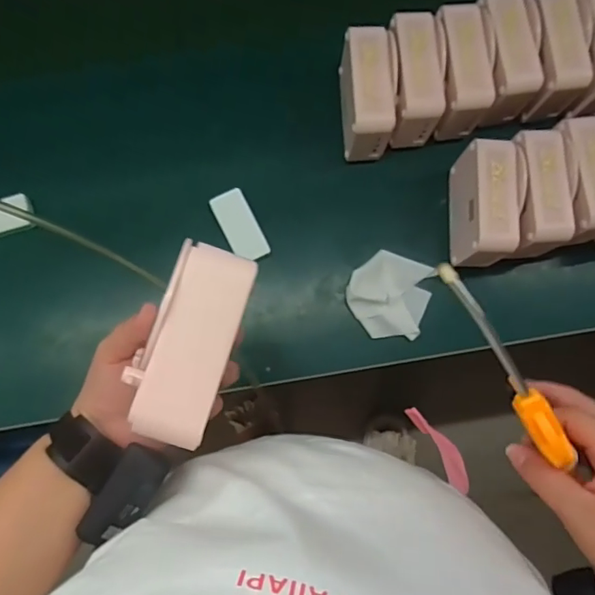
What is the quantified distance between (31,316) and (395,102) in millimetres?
738

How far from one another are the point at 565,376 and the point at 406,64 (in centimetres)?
134.8

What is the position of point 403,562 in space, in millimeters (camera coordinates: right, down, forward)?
(51, 127, 247)

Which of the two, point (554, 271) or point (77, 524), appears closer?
point (77, 524)

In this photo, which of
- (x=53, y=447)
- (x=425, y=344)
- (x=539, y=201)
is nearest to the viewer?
(x=53, y=447)

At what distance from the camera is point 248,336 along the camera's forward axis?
0.613m

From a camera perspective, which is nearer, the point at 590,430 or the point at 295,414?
the point at 590,430

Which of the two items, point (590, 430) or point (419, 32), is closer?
point (590, 430)

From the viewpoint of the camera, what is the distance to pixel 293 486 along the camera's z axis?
1.056 ft

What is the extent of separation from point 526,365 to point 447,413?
632 millimetres

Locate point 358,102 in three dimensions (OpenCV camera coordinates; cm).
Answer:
(6.6, -21.0, 55.4)

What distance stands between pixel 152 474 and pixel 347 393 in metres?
0.962

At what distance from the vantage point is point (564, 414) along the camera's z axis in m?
0.367

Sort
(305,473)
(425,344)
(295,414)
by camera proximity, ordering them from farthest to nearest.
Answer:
1. (295,414)
2. (425,344)
3. (305,473)

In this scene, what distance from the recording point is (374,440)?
48.86 inches

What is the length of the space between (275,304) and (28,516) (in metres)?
0.346

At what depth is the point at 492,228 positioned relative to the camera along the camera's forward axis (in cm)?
53.3

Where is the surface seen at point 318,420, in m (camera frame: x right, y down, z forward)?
(0.053, 0.310, 1.298)

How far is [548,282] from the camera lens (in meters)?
0.638

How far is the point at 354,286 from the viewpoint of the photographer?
0.602 meters

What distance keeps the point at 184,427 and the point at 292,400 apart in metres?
1.019

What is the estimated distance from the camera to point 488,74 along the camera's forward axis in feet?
1.873

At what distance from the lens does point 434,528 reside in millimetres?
296
